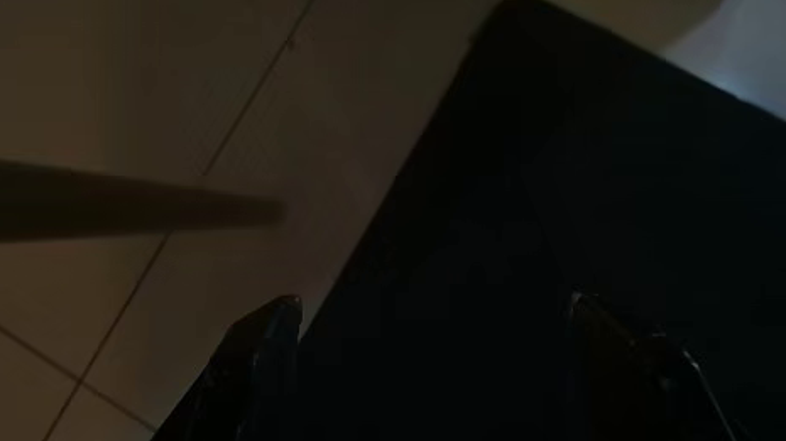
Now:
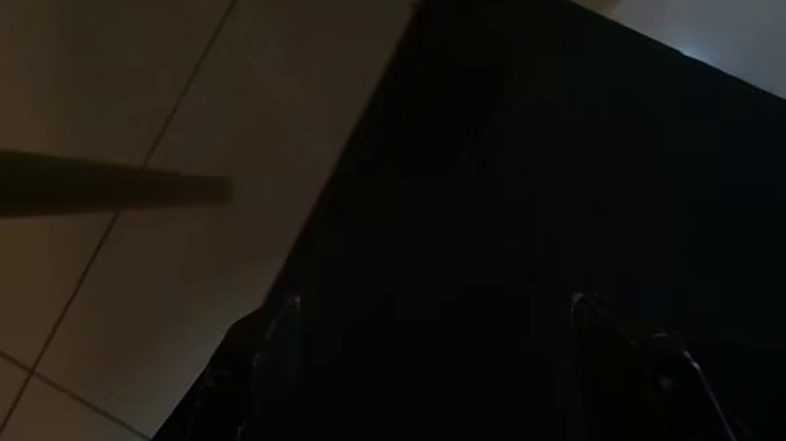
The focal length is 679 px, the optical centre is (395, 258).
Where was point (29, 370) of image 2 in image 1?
[78, 380]
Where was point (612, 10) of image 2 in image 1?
[666, 51]
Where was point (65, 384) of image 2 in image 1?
[112, 394]
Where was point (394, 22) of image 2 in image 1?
[451, 55]
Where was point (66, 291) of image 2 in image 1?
[118, 303]
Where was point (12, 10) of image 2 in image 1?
[79, 29]
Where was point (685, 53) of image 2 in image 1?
[739, 97]
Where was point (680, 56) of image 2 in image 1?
[734, 100]
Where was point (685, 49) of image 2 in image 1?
[739, 93]
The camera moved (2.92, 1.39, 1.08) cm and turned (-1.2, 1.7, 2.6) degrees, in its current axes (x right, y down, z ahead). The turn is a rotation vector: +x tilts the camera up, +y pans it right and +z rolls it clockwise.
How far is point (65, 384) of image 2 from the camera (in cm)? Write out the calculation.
Match in image 1: (112, 394)
Lens distortion: small
Corrected for the turn = (112, 394) rotated by (1.2, -1.7, -2.6) degrees = (96, 394)
Disparity in x = 96 - 65 = 31 px
Pixels from centre = 96 - 395 = -299 px
Depth = (focal length * move right - pixels from centre * move ahead) / disparity = (679 * 2.92 - (-299) * 1.08) / 31 = (1982.68 - (-322.92)) / 31 = 2305.6 / 31 = 74.4 cm
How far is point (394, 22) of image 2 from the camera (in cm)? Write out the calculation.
Match in image 1: (451, 55)
Lens distortion: small
Corrected for the turn = (451, 55) rotated by (1.2, -1.7, -2.6) degrees = (421, 38)
Disparity in x = 421 - 394 = 27 px
Pixels from centre = 421 - 395 = 26 px
Depth = (focal length * move right - pixels from centre * move ahead) / disparity = (679 * 2.92 - 26 * 1.08) / 27 = (1982.68 - 28.08) / 27 = 1954.6 / 27 = 72.4 cm
